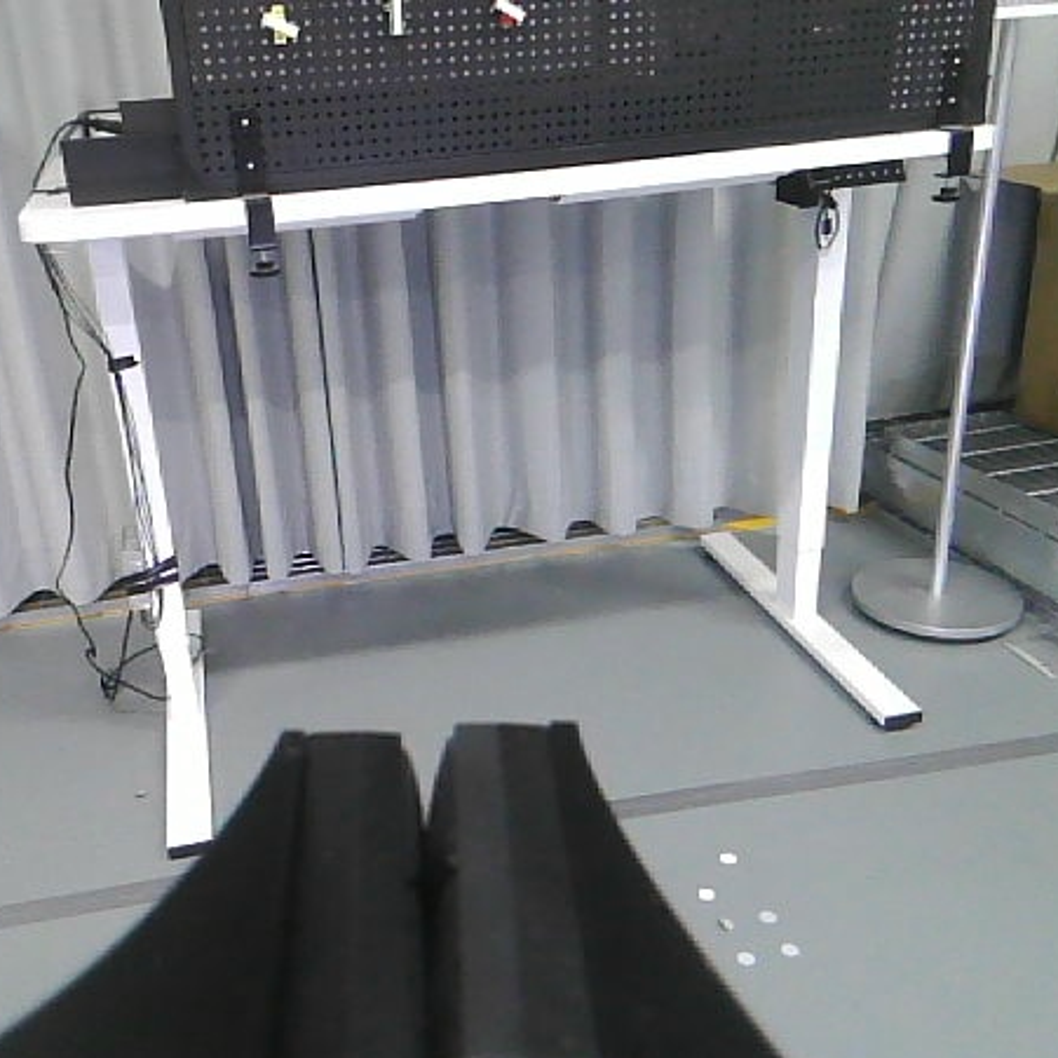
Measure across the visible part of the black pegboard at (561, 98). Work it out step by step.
Real span ≈ 97.5 cm
Edges: (177, 98), (984, 98)
Span in pixels = 984 - 177 = 807 px
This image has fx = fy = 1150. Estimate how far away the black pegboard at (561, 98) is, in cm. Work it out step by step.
Depth = focal length · real span / span in pixels = 1150 · 97.5 / 807 = 138.9 cm
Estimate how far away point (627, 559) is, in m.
2.281
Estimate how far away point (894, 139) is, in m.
1.415
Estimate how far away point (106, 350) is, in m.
1.561
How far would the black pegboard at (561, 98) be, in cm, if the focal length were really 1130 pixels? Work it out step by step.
Depth = focal length · real span / span in pixels = 1130 · 97.5 / 807 = 136.5 cm
